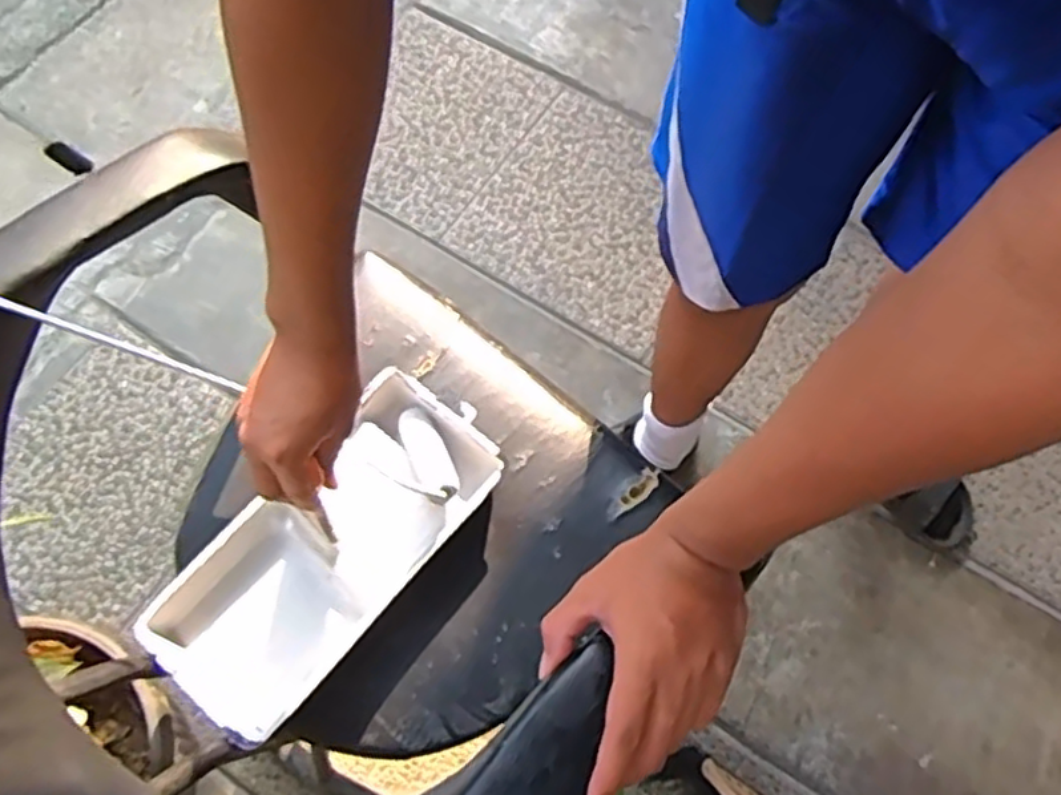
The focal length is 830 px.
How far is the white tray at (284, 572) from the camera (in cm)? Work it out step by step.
Edge pixels: (186, 695), (466, 418)
True size ≈ 35.5 cm
Apparent size = √((466 − 186)² + (695 − 418)²) = 394 px
Depth = focal length × true size / apparent size = 830 × 35.5 / 394 = 74.8 cm
